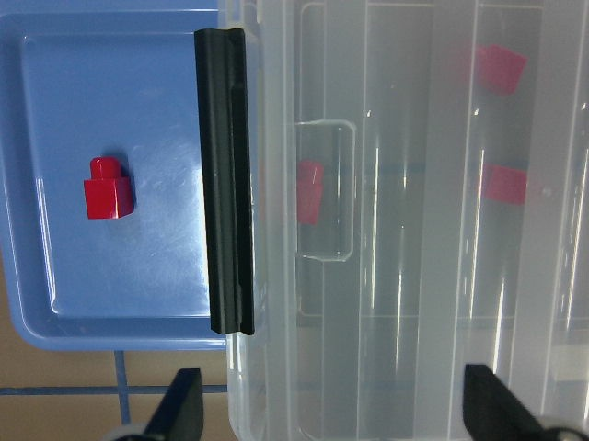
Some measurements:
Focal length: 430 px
the spot at pixel (17, 298) depth from viewpoint = 42 cm
the spot at pixel (254, 102) to the spot at pixel (114, 303) dist = 30 cm
camera-to-spot at pixel (246, 179) distance = 24 cm
the spot at pixel (37, 277) depth estimate = 43 cm
depth reading for the spot at pixel (114, 303) = 45 cm
depth at the spot at pixel (254, 102) = 25 cm
Euclidean distance the spot at pixel (246, 179) to the spot at pixel (411, 223) = 24 cm
